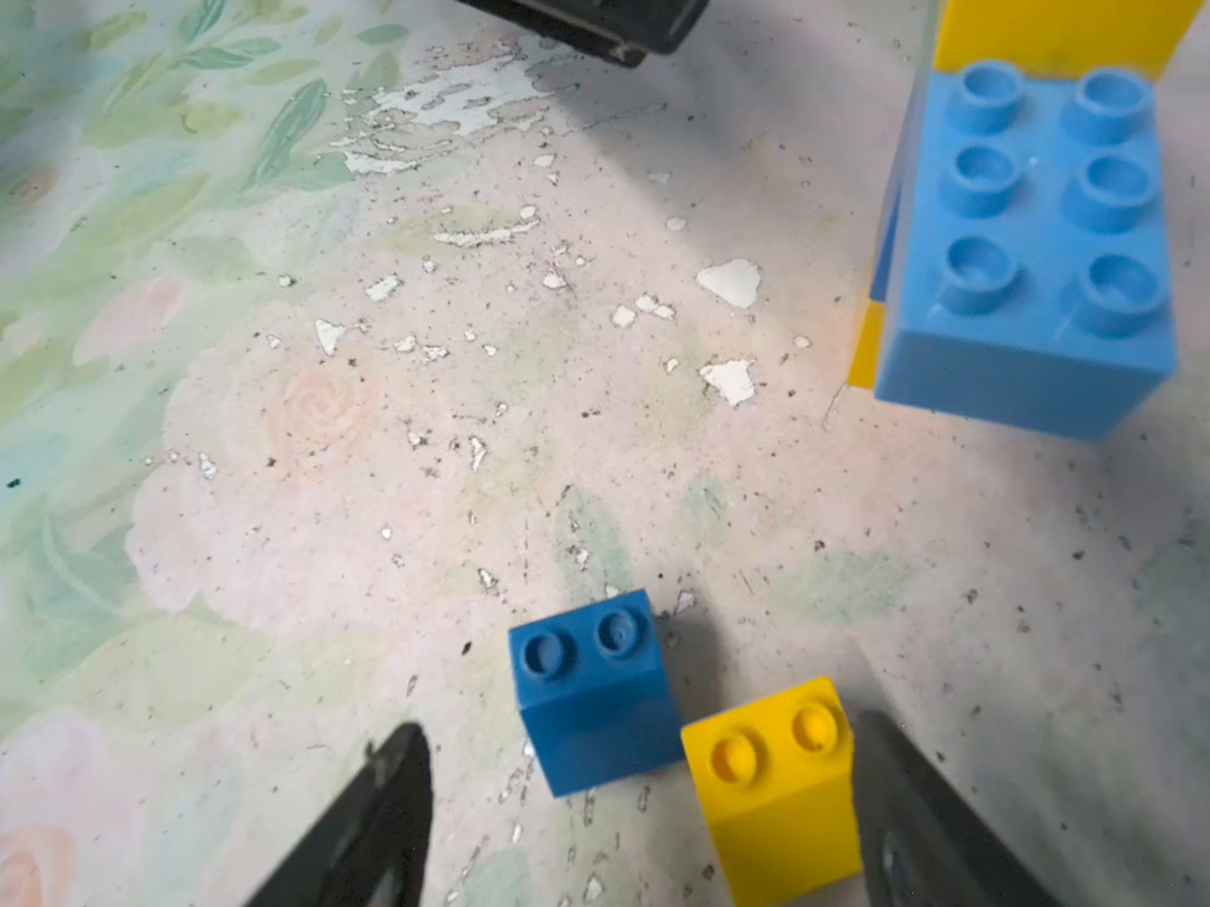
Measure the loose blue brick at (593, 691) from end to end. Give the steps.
Physical size ~ 3.7 cm
Opposite edges: (570, 611), (620, 779)
Apparent size = sqrt((620 - 570)**2 + (779 - 611)**2) = 175 px
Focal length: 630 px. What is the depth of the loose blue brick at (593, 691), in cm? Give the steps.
Depth = focal length * physical size / apparent size = 630 * 3.7 / 175 = 13.3 cm
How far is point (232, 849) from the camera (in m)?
0.152
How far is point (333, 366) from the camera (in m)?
0.218
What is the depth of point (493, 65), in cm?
28.7
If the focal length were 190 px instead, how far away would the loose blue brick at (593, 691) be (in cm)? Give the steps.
Depth = focal length * physical size / apparent size = 190 * 3.7 / 175 = 4.0 cm
